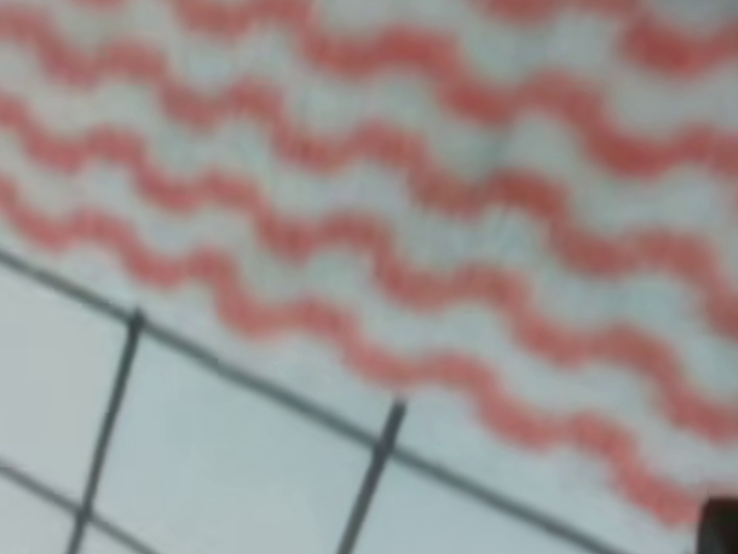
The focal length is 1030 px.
<question>The surface at [53, 461] or the surface at [605, 140], which one's closer?</question>
<answer>surface at [605, 140]</answer>
<question>Less than 4.6 in between the lens and the surface at [201, 220]?</question>
<answer>No.</answer>
<question>which of the surface at [106, 121] and the surface at [638, 55] does the camera see from farther away</question>
<answer>surface at [106, 121]</answer>
<question>What is the depth value of the surface at [294, 248], in inches?</question>
<answer>7</answer>
<question>distance from camera to the surface at [162, 340], in inches?</question>
<answer>8</answer>
<question>Can you estimate how far the surface at [605, 140] is from the surface at [106, 121], in inches?</question>
<answer>4</answer>
